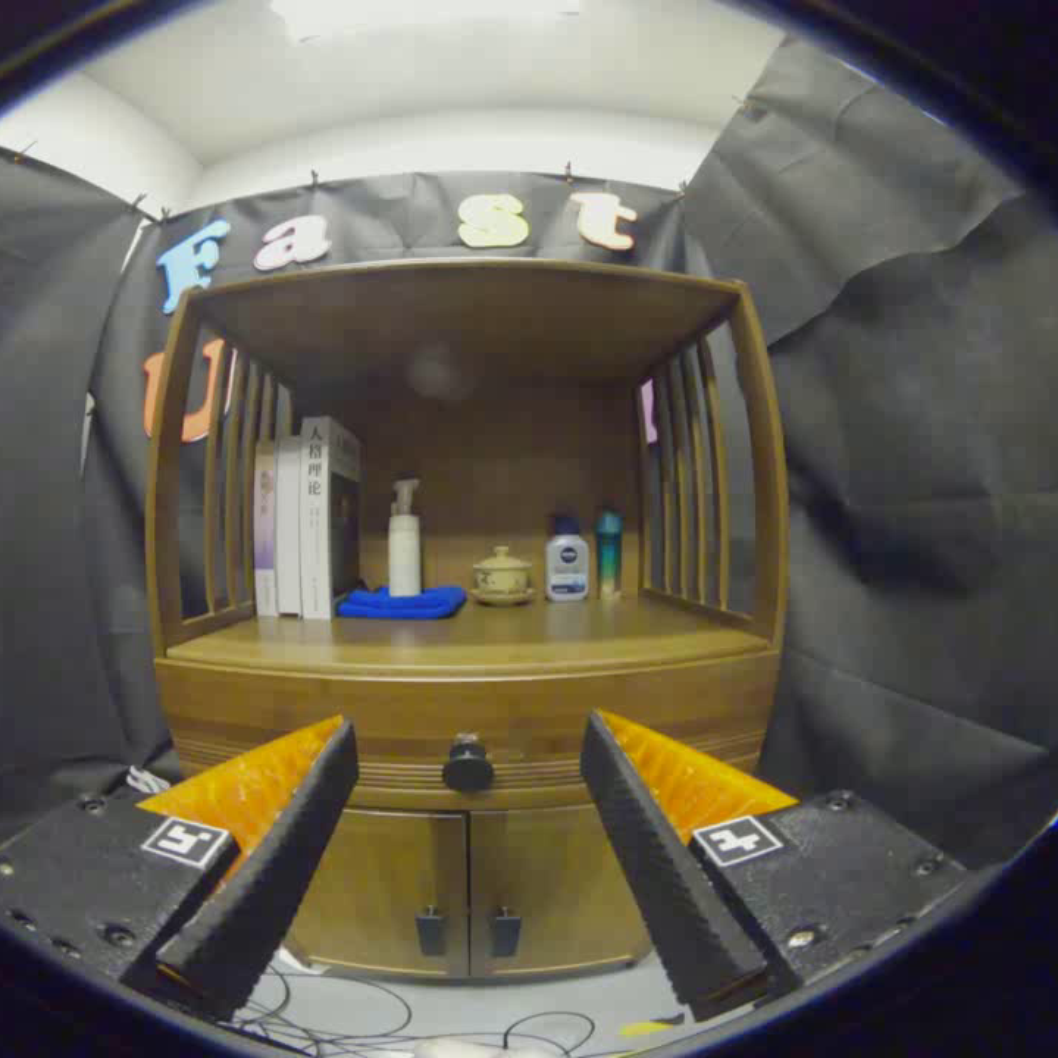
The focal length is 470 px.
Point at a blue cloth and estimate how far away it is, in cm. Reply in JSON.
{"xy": [366, 604], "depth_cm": 55.0}
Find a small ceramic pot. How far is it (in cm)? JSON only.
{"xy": [503, 575], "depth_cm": 61.9}
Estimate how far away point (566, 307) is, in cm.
44.1
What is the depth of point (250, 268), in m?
0.957
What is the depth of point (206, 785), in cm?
8.6
